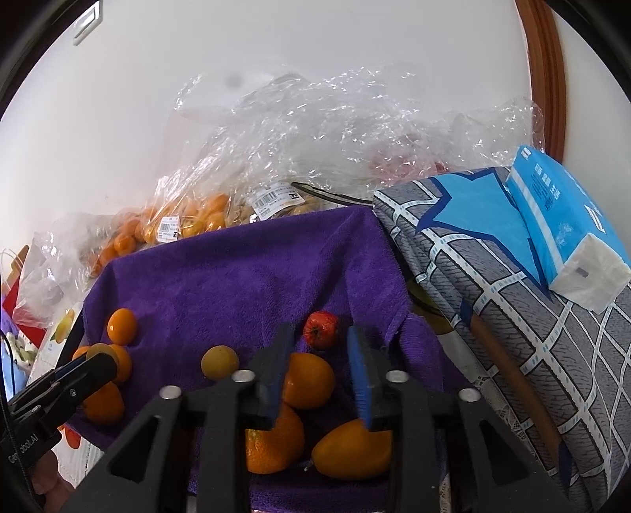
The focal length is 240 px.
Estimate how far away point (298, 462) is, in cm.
9.2
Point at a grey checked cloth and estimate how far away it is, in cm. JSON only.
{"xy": [493, 296], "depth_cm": 9.9}
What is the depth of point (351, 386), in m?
0.120
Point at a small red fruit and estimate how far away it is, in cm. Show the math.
Position in the image: (321, 331)
Edges: (319, 350), (321, 311)
Size in pixels = sqrt((321 - 319)^2 + (350 - 311)^2) = 39 px
Physical size: about 2.3 cm
Distance = focal length * physical size / size in pixels = 240 * 2.3 / 39 = 14.2 cm
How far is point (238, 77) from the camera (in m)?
0.249
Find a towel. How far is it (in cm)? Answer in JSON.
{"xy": [236, 276], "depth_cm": 21.3}
